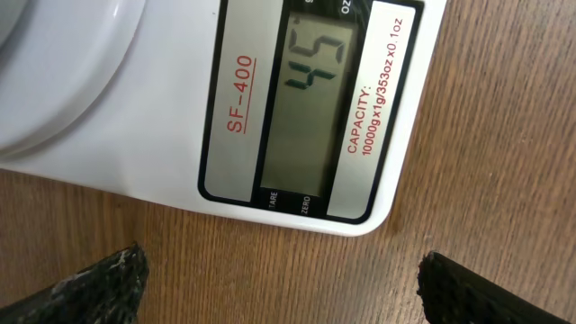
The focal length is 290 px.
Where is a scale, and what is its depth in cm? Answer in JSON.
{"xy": [225, 108], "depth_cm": 8.7}
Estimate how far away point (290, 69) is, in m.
0.085
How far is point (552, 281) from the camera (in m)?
0.107
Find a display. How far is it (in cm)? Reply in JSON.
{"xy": [315, 76], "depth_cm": 8.6}
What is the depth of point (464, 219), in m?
0.106
